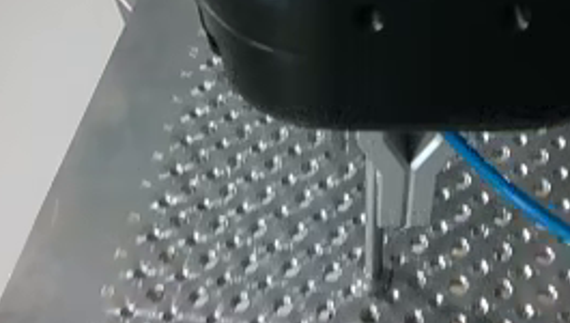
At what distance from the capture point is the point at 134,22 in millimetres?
425

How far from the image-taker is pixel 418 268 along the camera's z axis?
1.000 feet

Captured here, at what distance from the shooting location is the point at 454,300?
29.3 centimetres

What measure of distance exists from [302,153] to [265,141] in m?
0.02

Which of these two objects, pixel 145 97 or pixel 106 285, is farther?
pixel 145 97

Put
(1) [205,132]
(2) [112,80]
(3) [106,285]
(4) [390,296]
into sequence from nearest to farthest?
(4) [390,296]
(3) [106,285]
(1) [205,132]
(2) [112,80]

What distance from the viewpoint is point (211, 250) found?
1.061 feet

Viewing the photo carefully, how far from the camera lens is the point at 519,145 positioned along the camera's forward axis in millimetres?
339

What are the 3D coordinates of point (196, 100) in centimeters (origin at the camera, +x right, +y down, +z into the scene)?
(-5.0, -3.5, 38.1)

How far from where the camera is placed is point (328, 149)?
35.1cm

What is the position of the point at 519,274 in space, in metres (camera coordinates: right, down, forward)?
(0.111, 0.054, 0.300)

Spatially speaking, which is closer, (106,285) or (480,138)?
(106,285)

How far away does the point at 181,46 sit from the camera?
1.341 feet

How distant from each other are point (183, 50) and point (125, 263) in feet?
0.47

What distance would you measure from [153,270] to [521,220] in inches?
7.10

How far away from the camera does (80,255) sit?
331 mm

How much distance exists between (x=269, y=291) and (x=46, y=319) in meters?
0.10

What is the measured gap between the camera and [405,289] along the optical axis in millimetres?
299

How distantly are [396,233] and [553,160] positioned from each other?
0.09 meters

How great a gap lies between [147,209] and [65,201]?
4.3cm

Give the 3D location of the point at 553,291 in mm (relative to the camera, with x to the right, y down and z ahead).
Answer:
(124, 60, 290)

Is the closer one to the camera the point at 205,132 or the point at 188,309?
the point at 188,309

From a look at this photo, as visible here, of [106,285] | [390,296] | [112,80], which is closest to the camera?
[390,296]
